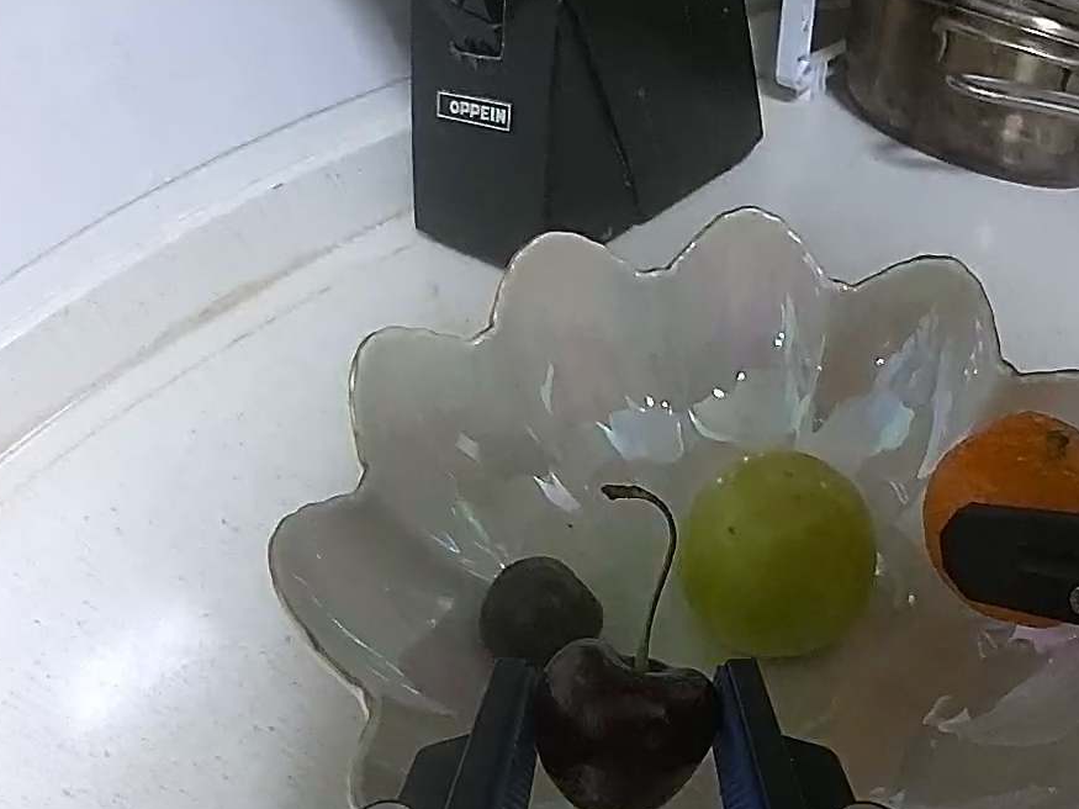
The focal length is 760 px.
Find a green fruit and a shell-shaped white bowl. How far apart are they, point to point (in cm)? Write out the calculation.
Green fruit: at (779, 555), depth ≈ 16.2 cm
Shell-shaped white bowl: at (602, 371), depth ≈ 21.5 cm
Gap in the image plane ≈ 6.2 cm
Depth gap = 21.5 − 16.2 = 5.3 cm
Straight-line distance = √(gap in the image plane² + depth gap²) = √(6.2² + 5.3²) = 8.2 cm
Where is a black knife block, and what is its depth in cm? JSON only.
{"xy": [608, 99], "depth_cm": 26.5}
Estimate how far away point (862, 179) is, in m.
0.372
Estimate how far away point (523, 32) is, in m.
0.234
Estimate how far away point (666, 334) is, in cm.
21.8
